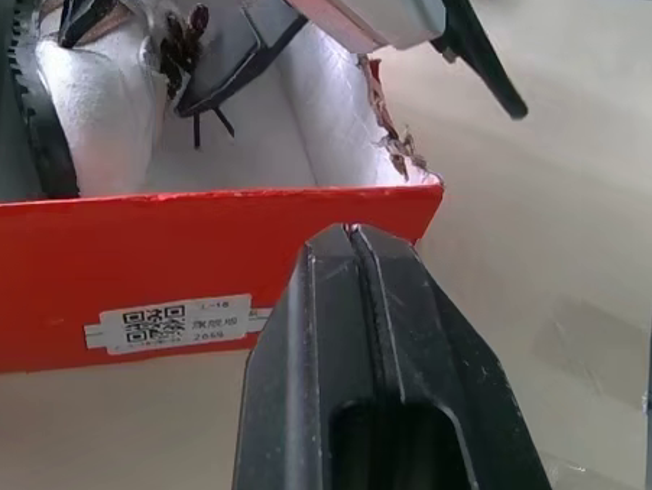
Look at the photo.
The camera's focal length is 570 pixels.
pixel (402, 343) depth estimate: 0.062 metres
viewer distance to pixel (127, 364): 0.173 metres
pixel (320, 49) depth (from camera): 0.217 metres
depth reading for pixel (289, 138): 0.249 metres
camera range to pixel (550, 373): 0.218 metres
pixel (445, 39) observed depth: 0.156 metres
